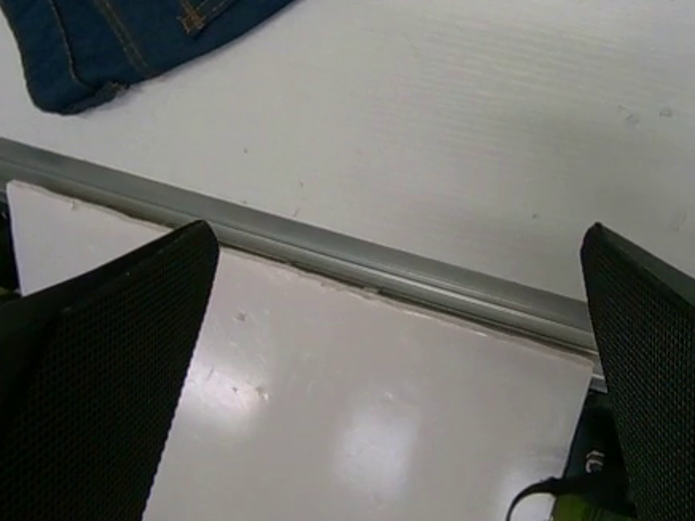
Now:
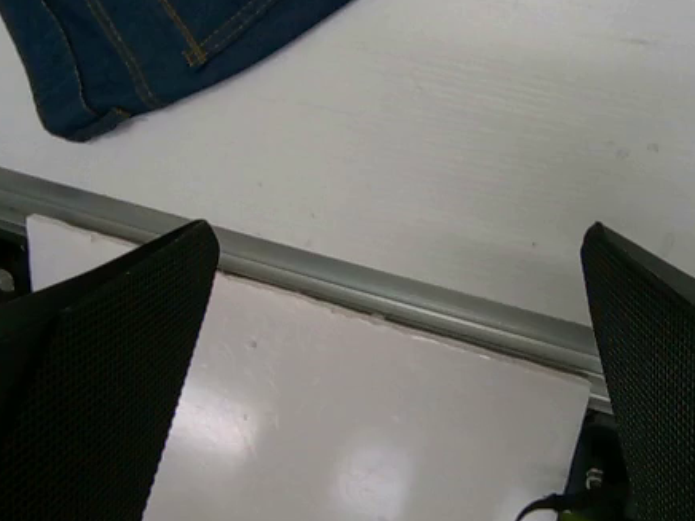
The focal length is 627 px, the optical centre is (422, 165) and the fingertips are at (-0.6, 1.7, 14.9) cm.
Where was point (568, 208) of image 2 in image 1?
[572, 178]
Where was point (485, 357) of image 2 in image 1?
[481, 334]
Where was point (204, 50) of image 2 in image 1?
[201, 14]
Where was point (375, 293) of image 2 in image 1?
[367, 266]
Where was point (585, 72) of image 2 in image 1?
[593, 30]
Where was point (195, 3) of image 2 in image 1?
out of view
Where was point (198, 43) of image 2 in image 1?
[194, 7]
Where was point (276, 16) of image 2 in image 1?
out of view
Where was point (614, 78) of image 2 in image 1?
[624, 37]
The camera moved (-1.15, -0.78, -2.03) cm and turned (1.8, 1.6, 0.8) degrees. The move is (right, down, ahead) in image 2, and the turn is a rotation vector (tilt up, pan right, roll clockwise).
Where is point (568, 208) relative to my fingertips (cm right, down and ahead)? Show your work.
Match in image 1: (572, 178)
Lens distortion: small
Without the rotation = (572, 178) rotated by (-1.8, -1.6, -0.8) degrees = (554, 196)
Parallax in x = 554 - 568 = -14 px
Pixels from centre = 554 - 422 = 132 px
Depth = (focal length × move right - pixels from centre × move ahead) / parallax = (627 × (-1.15) - 132 × (-2.03)) / (-14) = (-721.05 - (-267.96)) / (-14) = -453.09 / (-14) = 32.4 cm
Right of the camera = (x - centre x) × depth / focal length = (568 - 422) × 32.4 / 627 = 7.5 cm
Down from the camera = (y - centre y) × depth / focal length = (208 - 165) × 32.4 / 627 = 2.2 cm
From the fingertips = (right, down, depth) - fingertips = (7.5, 2.2, 32.4) - (-0.6, 1.7, 14.9) = (8.1, 0.5, 17.5) cm
Is that point where the fingertips would close? no
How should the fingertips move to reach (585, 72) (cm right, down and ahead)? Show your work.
Match in image 1: (593, 30)
Lens distortion: small
Without the rotation = (593, 30) rotated by (-1.8, -1.6, -0.8) degrees = (572, 49)
Parallax in y = 49 - 72 = -23 px
Pixels from centre = 49 - 165 = -116 px
Depth = (focal length × move down - pixels from centre × move ahead) / parallax = (627 × (-0.78) - (-116) × (-2.03)) / (-23) = (-489.06 - 235.48) / (-23) = -724.54 / (-23) = 31.5 cm
Right of the camera = (x - centre x) × depth / focal length = (585 - 422) × 31.5 / 627 = 8.2 cm
Down from the camera = (y - centre y) × depth / focal length = (72 - 165) × 31.5 / 627 = -4.7 cm
From the fingertips = (right, down, depth) - fingertips = (8.2, -4.7, 31.5) - (-0.6, 1.7, 14.9) = (8.8, -6.4, 16.6) cm
Is that point where the fingertips would close? no
